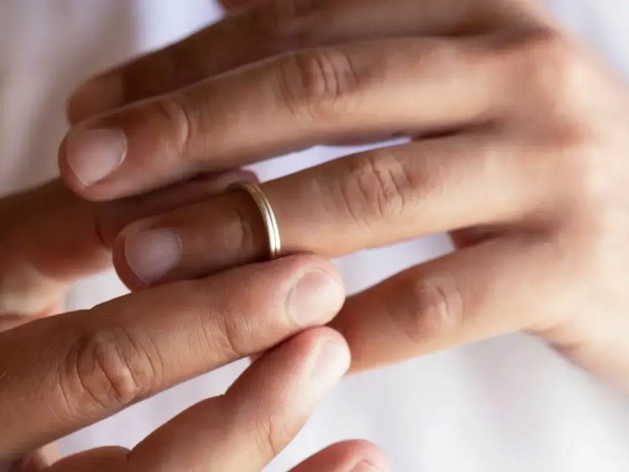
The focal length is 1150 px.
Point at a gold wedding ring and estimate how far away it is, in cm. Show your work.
Pixel: (265, 214)
Opposite edges: (247, 181), (279, 256)
Size in pixels = √((279 − 247)² + (256 − 181)²) = 82 px
True size ≈ 1.9 cm
Distance from the camera = focal length × true size / size in pixels = 1150 × 1.9 / 82 = 26.6 cm
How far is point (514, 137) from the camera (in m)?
0.28
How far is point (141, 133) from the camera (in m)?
0.27
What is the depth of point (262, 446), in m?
0.27
